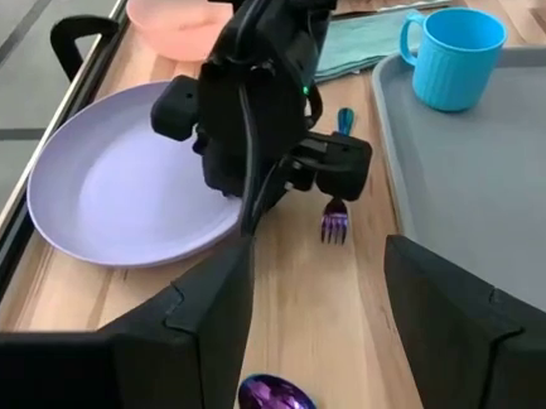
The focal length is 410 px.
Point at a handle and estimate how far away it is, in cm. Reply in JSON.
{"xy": [80, 25], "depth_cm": 59.0}
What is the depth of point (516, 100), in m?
0.497
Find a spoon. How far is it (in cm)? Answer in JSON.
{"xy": [274, 390], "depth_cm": 28.3}
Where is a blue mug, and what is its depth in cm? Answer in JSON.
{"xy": [464, 37], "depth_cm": 47.4}
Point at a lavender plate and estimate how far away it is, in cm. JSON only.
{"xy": [125, 207], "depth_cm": 41.9}
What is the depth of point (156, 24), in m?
0.649
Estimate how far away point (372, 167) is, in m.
0.443
